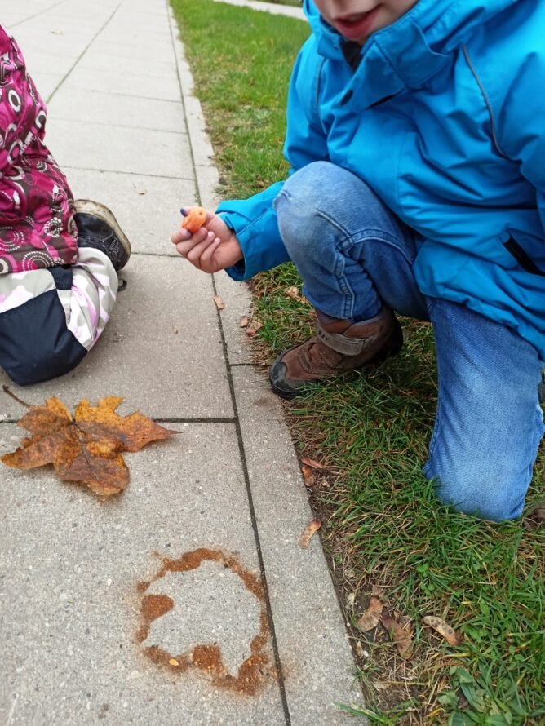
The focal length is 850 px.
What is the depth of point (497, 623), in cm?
85.8
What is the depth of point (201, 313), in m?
1.26
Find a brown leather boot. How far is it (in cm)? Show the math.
Location: (336, 351)
Edges: (271, 378), (398, 323)
Apparent size = √((398 - 271)² + (378 - 323)²) = 138 px
Real size ≈ 18.0 cm
Depth = focal length × real size / apparent size = 850 × 18.0 / 138 = 110.9 cm
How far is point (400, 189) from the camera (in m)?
0.94
